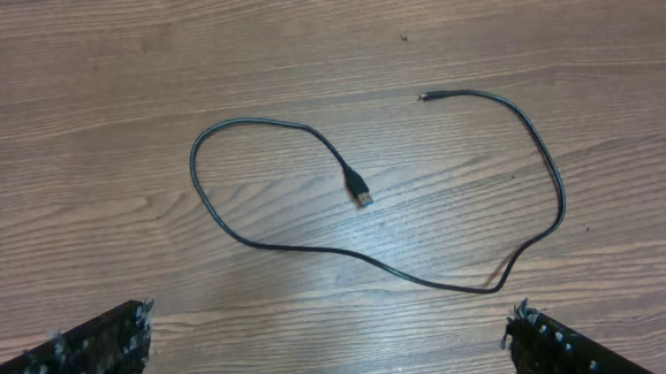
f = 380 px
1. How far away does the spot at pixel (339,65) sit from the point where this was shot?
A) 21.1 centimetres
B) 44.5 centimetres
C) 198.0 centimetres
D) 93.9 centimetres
B)
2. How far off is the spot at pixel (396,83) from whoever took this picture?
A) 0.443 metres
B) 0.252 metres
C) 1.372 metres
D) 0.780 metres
A)
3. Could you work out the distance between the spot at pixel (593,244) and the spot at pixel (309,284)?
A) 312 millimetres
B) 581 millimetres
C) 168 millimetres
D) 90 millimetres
A)
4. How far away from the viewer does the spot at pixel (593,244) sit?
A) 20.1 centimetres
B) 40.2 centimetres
B)
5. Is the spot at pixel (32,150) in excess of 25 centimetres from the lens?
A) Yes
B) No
A)
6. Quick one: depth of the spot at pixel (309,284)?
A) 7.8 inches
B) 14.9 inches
B)
